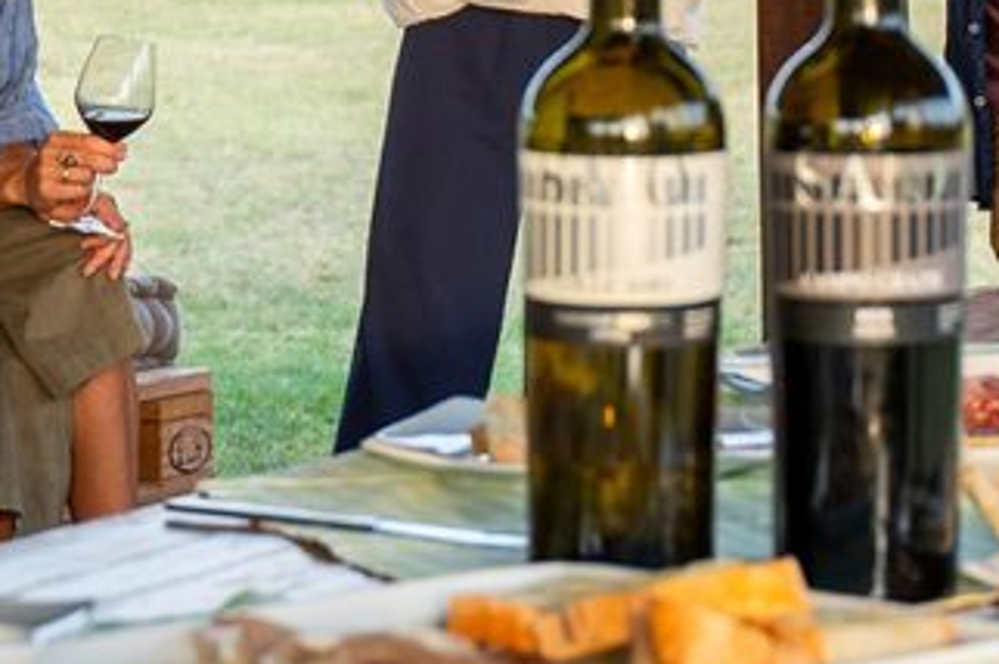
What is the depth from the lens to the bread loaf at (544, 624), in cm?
146.9
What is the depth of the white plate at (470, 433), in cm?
198.5
